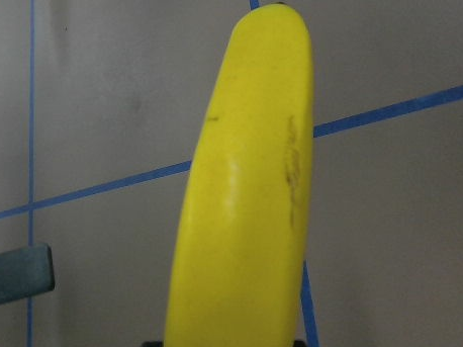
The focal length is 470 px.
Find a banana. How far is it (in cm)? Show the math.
Position in the image: (244, 220)
Opposite edges: (189, 176), (309, 189)
Apparent size = √((309 − 189)² + (189 − 176)²) = 121 px
Actual size ≈ 3.8 cm
Distance from the camera = focal length × actual size ÷ apparent size = 470 × 3.8 ÷ 121 = 14.8 cm
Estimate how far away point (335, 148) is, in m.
0.40
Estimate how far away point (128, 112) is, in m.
0.57
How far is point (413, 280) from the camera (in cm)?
34.0
